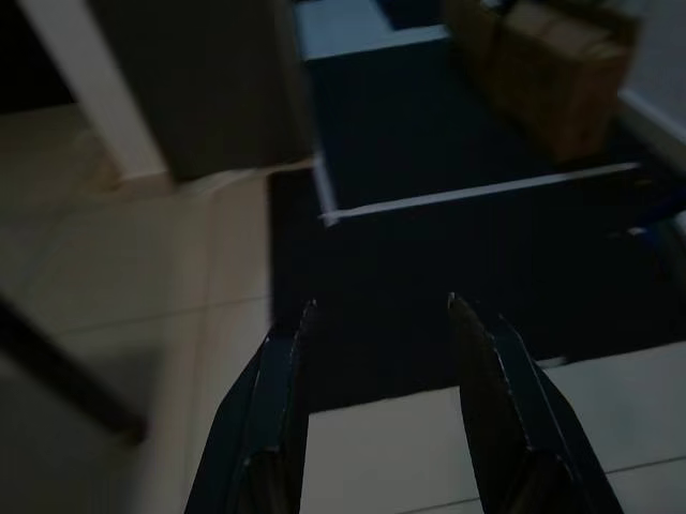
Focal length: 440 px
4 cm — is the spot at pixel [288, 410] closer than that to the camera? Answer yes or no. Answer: no
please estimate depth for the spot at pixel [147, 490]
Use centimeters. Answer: 83.5 cm
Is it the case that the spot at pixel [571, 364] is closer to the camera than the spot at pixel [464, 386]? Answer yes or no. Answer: no
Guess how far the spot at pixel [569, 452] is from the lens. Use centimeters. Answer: 6.4 cm
